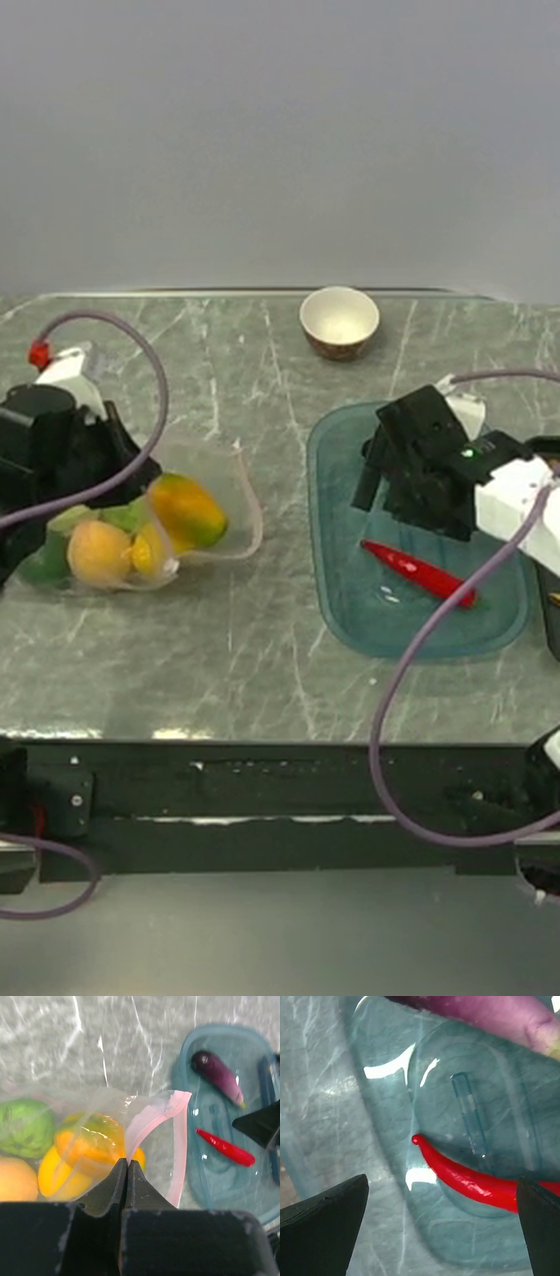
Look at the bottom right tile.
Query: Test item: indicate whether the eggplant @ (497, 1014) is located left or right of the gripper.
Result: right
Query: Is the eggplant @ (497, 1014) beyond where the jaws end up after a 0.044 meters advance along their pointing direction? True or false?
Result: true
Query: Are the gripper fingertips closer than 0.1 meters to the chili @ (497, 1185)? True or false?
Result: true
